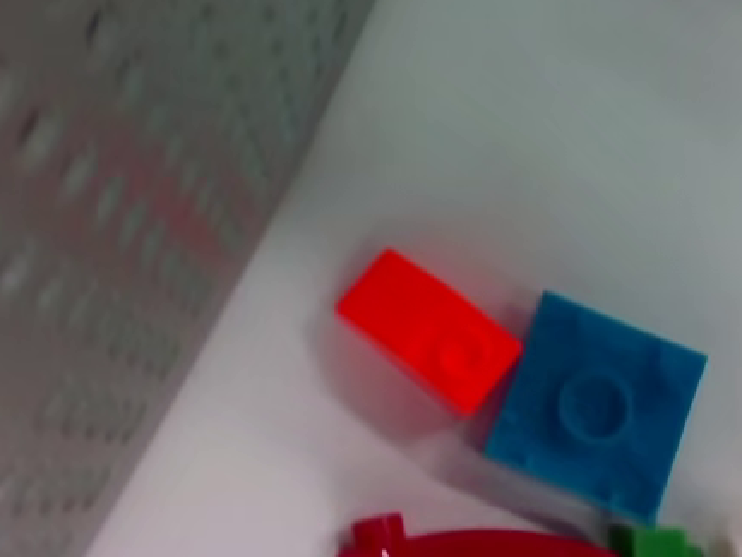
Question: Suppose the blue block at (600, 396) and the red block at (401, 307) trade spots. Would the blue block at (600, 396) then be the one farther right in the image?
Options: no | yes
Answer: no

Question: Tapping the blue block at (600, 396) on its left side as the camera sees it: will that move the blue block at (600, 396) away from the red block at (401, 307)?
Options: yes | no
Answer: yes

